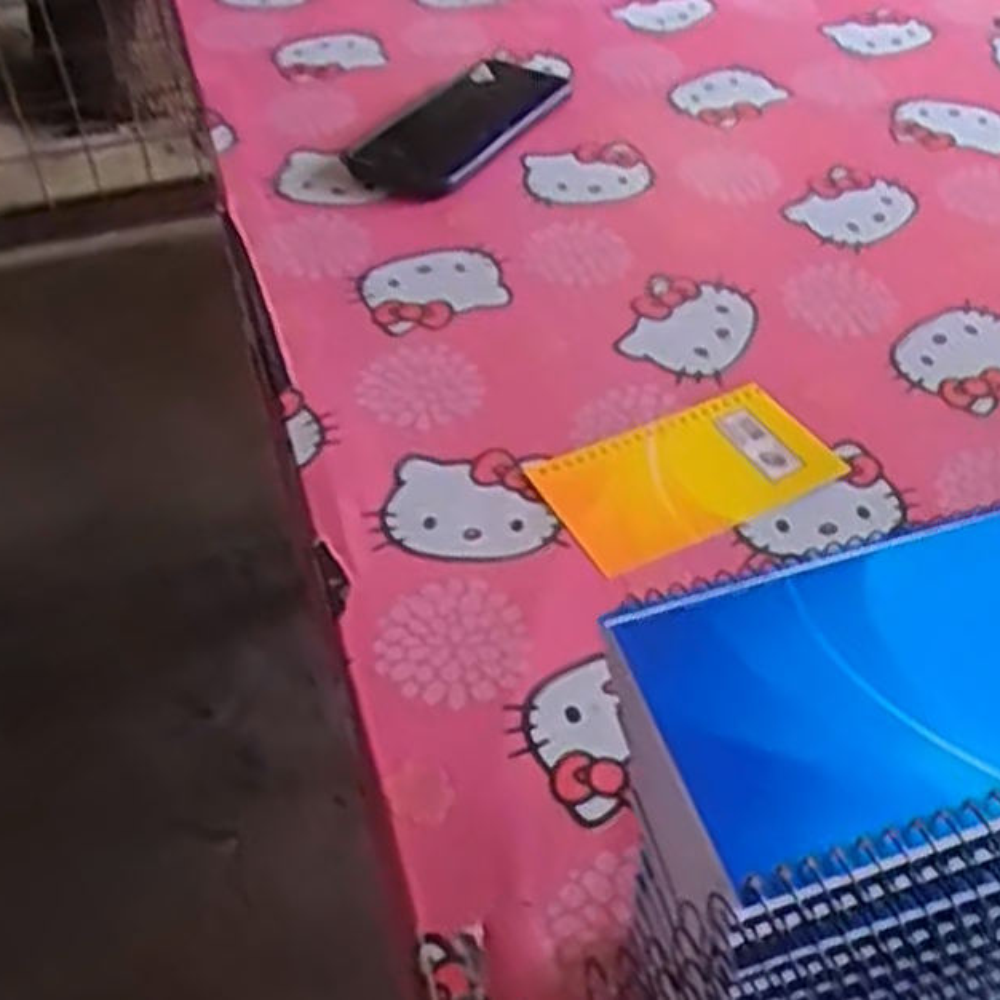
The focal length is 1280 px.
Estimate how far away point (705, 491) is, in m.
0.59
